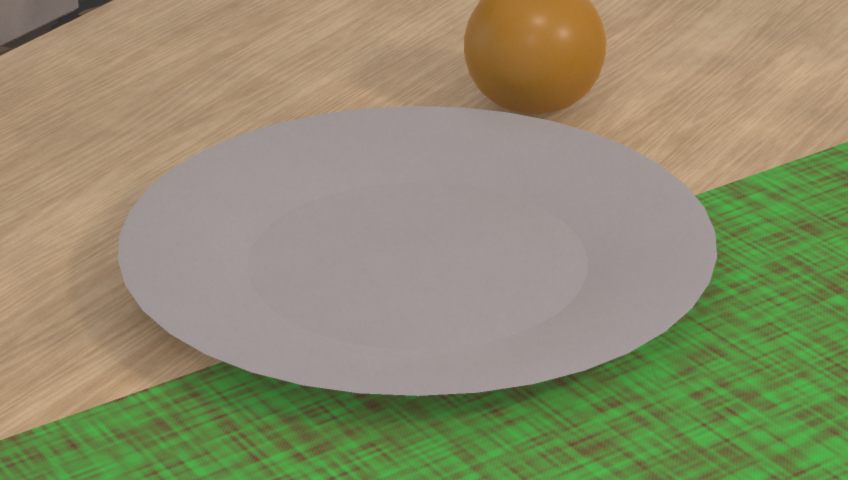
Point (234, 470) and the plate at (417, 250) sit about 0.17 m from each other.
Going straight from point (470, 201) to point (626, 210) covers 0.07 m.
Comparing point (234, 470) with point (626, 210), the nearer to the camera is point (234, 470).
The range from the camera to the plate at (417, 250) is 0.90 m.
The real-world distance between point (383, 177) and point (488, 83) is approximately 0.08 m.
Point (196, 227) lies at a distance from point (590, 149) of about 0.18 m.
